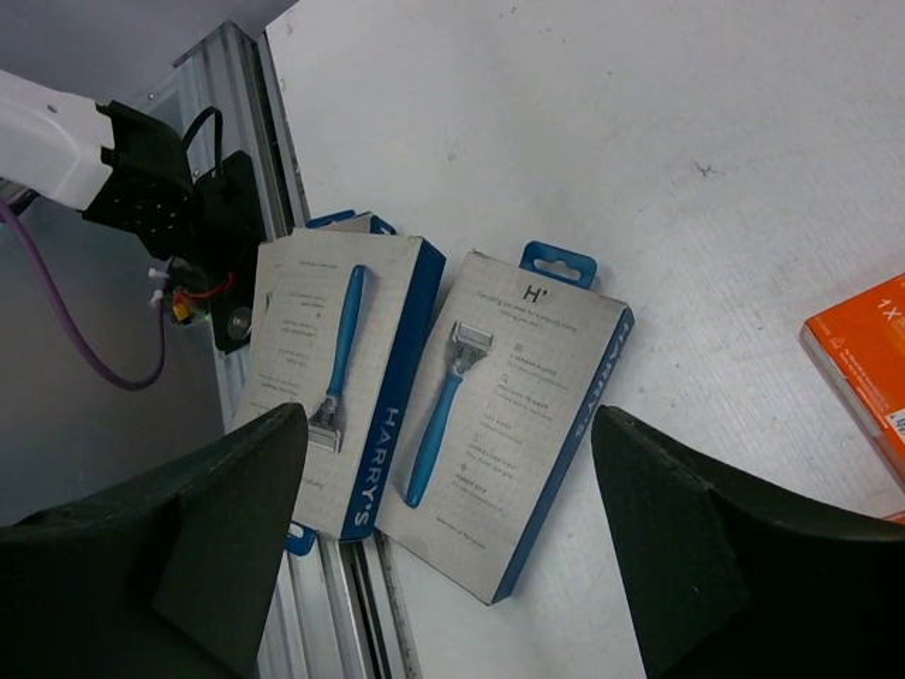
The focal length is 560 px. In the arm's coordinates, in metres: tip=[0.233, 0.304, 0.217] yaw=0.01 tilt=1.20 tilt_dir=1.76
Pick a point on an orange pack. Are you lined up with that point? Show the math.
Orange pack: pixel (856, 340)
Spot straight below the gripper: (598, 462)
Error right in the picture: about 0.137 m
Error up in the picture: about 0.053 m
Picture right, in the arm's axes = (cos(yaw), sin(yaw)) = (cos(0.01), sin(0.01)) = (1.000, 0.010)
Picture up, in the arm's axes = (-sin(yaw), cos(yaw)) = (-0.010, 1.000)
Move = error right * picture right + error up * picture up = 0.137 * (1.000, 0.010) + 0.053 * (-0.010, 1.000) = (0.136, 0.054) m
Goal = tip + move = (0.233, 0.304) + (0.136, 0.054) = (0.369, 0.358) m
Length of the move = sqrt(0.136^2 + 0.054^2) = 0.146 m
Lined up (within 0.02 m)? 0.146 >= 0.02, so no
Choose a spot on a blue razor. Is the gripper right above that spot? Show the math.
Blue razor: pixel (473, 343)
Spot straight below the gripper: (598, 462)
Error right in the picture: about -0.064 m
Error up in the picture: about 0.074 m
Picture right, in the arm's axes = (cos(yaw), sin(yaw)) = (cos(0.01), sin(0.01)) = (1.000, 0.010)
Picture up, in the arm's axes = (-sin(yaw), cos(yaw)) = (-0.010, 1.000)
Move = error right * picture right + error up * picture up = -0.064 * (1.000, 0.010) + 0.074 * (-0.010, 1.000) = (-0.065, 0.073) m
Goal = tip + move = (0.233, 0.304) + (-0.065, 0.073) = (0.168, 0.377) m
Length of the move = sqrt((-0.065)^2 + 0.073^2) = 0.098 m
Lined up (within 0.02 m)? 0.098 >= 0.02, so no
